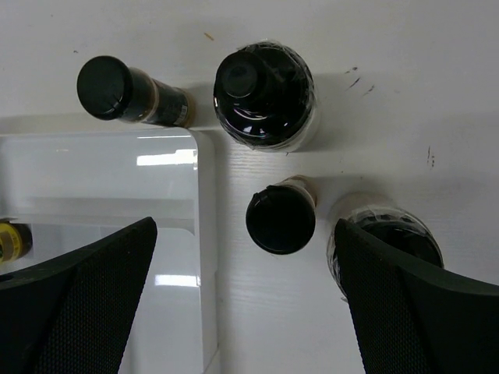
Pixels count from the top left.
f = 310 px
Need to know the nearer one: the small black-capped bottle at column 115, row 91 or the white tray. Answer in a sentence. The small black-capped bottle is in front.
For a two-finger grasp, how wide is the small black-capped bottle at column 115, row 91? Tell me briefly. About 4 cm.
